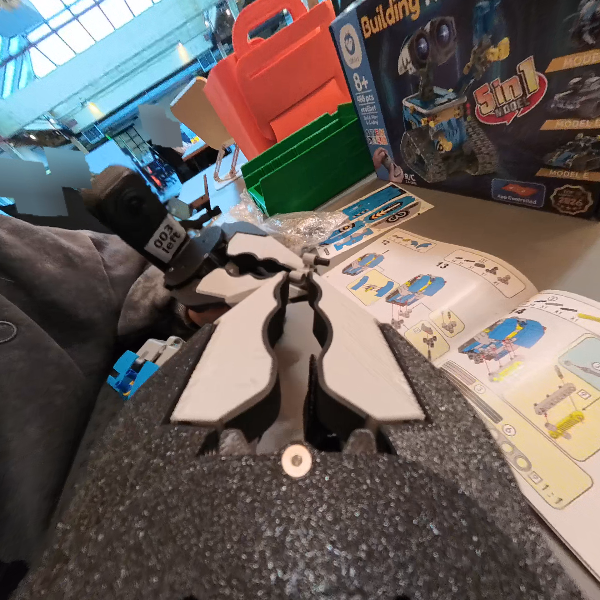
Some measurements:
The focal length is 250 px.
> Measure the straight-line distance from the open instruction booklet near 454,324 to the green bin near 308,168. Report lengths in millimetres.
371 millimeters
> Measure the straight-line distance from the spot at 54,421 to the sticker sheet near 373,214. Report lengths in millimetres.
474 millimeters
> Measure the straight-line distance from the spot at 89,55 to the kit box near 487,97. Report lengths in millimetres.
6670 millimeters
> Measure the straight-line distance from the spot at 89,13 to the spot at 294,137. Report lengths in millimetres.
6305 millimeters
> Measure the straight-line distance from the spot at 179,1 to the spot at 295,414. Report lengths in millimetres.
6996 millimeters
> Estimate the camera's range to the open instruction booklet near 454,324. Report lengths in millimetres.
206 millimeters
